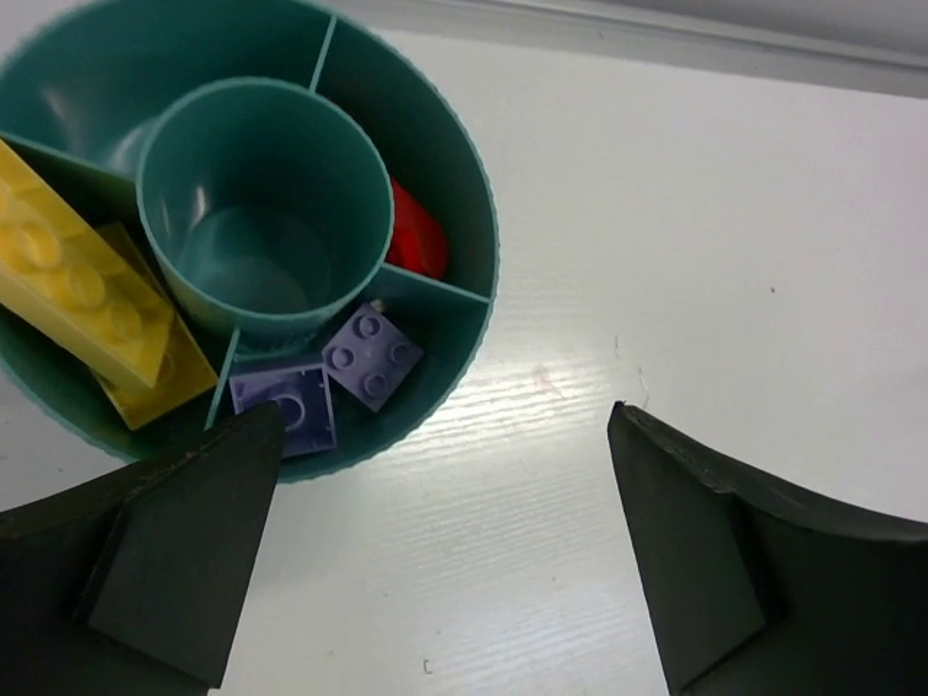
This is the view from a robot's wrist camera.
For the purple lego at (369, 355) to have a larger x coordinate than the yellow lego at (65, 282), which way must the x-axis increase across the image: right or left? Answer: right
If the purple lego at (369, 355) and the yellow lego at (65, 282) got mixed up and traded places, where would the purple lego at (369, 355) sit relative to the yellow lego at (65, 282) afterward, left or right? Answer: left
